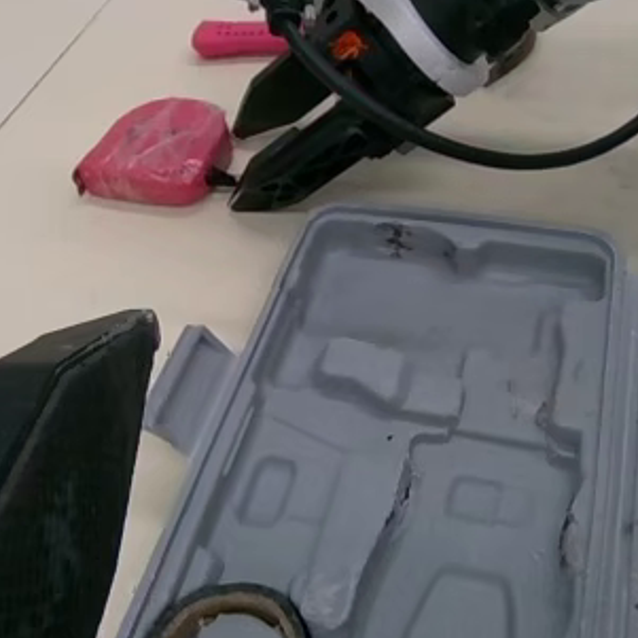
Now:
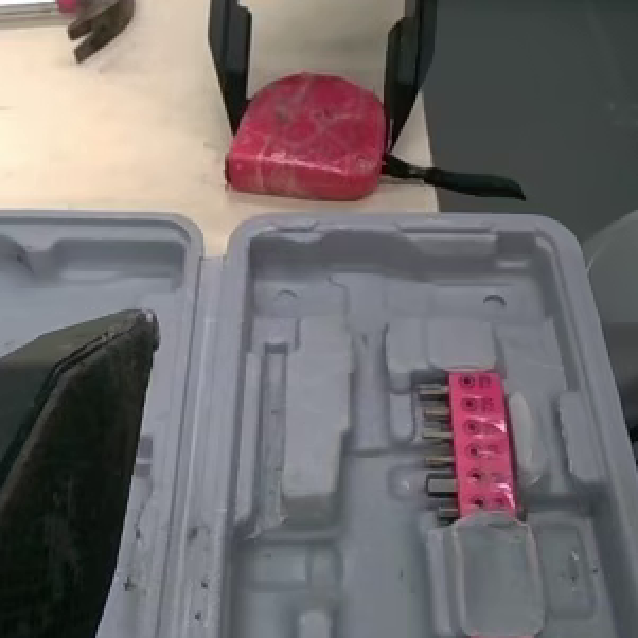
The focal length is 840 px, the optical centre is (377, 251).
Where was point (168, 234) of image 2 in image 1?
[590, 247]
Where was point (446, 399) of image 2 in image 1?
out of view
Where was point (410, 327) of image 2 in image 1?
out of view
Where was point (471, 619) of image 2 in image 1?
out of view
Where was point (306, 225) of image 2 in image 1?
out of view
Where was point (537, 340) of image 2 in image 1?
out of view
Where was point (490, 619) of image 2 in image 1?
out of view
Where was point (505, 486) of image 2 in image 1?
out of view
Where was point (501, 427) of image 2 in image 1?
out of view
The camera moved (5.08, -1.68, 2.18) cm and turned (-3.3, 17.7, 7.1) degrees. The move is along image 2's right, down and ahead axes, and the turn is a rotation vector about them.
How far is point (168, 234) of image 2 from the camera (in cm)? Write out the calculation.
Same point in image 1: (590, 247)
Lens distortion: small
Without the rotation = (590, 247) rotated by (3.3, -17.7, -7.1) degrees = (322, 189)
Parallax in x = 322 - 168 = 154 px
Pixels from centre = 322 - 377 = -55 px
Depth = (focal length × move right - pixels from centre × move ahead) / parallax = (840 × 5.08 - (-55) × 2.18) / 154 = (4267.2 - (-119.9)) / 154 = 4387.1 / 154 = 28.5 cm
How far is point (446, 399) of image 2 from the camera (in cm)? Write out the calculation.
Same point in image 1: out of view, so can't triangulate
Depth by eye ≈ 25.6 cm
